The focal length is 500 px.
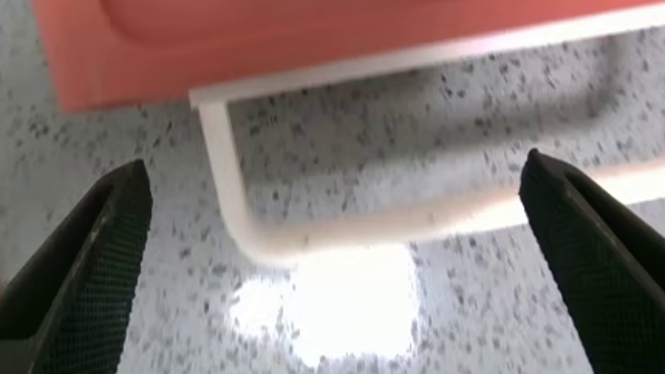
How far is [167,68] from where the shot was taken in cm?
9.4

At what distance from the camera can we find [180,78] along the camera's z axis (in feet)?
0.312

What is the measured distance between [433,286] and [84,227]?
138 mm

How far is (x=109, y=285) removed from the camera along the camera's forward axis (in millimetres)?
92

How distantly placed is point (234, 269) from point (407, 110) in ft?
0.282

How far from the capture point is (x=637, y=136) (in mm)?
195

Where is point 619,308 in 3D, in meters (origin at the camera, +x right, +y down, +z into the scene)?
(0.048, 0.020, 0.086)

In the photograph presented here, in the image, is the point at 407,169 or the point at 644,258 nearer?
the point at 644,258

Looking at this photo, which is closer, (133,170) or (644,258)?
(644,258)

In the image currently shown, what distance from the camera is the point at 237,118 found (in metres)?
0.174

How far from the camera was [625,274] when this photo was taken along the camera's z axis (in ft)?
0.277

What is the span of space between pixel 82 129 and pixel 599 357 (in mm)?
162

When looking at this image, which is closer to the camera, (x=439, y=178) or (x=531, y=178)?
(x=531, y=178)

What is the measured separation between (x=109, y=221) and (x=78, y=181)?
0.090 m

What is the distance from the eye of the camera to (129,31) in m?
0.093

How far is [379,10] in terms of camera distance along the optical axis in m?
0.098

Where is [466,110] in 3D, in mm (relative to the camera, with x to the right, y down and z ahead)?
(48, -28, 184)

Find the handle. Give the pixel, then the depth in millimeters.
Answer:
(463, 210), 146 millimeters
